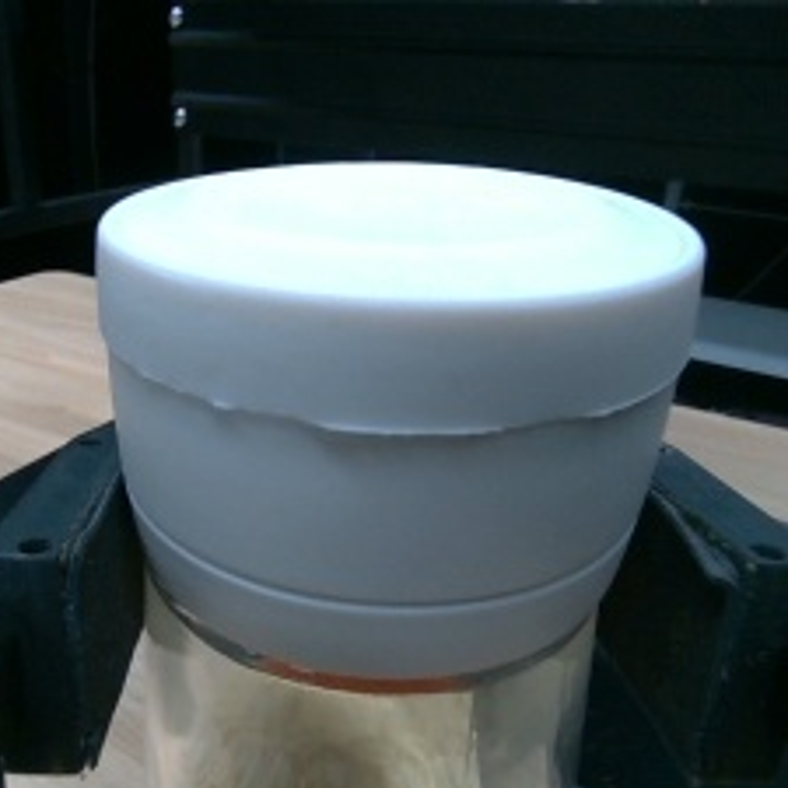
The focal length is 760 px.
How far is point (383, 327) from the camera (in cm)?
5.5
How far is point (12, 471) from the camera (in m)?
0.308
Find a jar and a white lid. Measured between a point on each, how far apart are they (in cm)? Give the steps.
Jar: at (397, 330), depth: about 5.5 cm
White lid: at (344, 295), depth: about 5.5 cm
Offset across the image: about 0.5 cm
Depth offset = 5.5 - 5.5 = 0.0 cm
Distance = sqrt(offset across the image^2 + depth offset^2) = sqrt(0.5^2 + 0.0^2) = 0.5 cm
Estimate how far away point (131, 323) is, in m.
0.064
